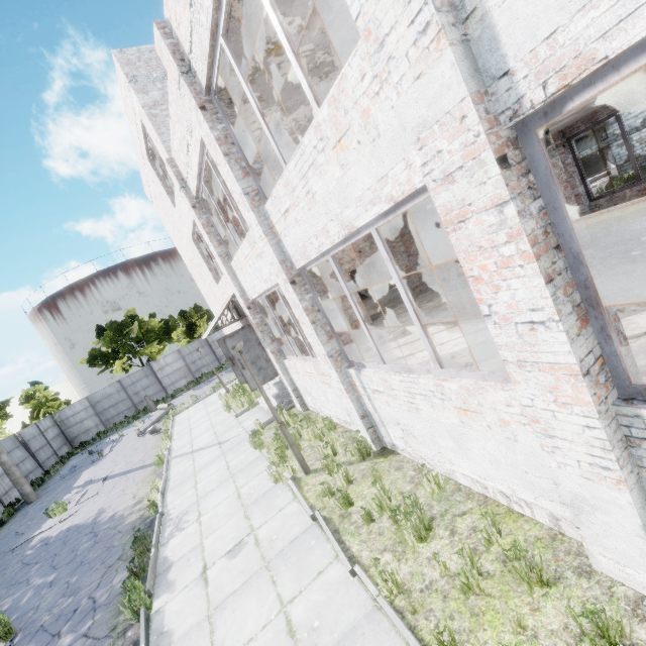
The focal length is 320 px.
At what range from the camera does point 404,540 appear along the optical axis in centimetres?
438

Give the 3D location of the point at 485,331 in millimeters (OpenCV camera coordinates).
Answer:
(3395, 180, 6770)

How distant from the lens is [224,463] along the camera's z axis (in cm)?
1001

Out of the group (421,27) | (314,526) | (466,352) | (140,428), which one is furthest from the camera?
(140,428)

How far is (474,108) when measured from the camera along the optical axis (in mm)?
2104

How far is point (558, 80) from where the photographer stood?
73.2 inches

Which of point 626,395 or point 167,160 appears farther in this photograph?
point 167,160

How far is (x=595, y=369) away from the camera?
8.01 ft

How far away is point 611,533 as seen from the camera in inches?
112

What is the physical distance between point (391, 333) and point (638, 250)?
5.90m

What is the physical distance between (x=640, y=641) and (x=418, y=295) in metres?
11.7

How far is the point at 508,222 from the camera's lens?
228 cm

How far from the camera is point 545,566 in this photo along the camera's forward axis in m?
3.15

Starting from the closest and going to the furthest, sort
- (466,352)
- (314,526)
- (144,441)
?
(314,526)
(466,352)
(144,441)

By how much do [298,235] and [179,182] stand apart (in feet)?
21.4

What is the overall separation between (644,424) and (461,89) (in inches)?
107

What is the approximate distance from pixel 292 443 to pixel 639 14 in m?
7.27

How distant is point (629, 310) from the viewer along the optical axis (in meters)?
4.92

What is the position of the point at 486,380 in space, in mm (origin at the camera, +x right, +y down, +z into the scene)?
(1840, 644, 3646)

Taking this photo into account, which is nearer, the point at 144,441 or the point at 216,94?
the point at 216,94

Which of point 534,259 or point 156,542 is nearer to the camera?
point 534,259

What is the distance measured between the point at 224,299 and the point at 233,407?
5555 millimetres

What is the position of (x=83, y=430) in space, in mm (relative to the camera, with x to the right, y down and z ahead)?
(-21848, 9797, 29438)
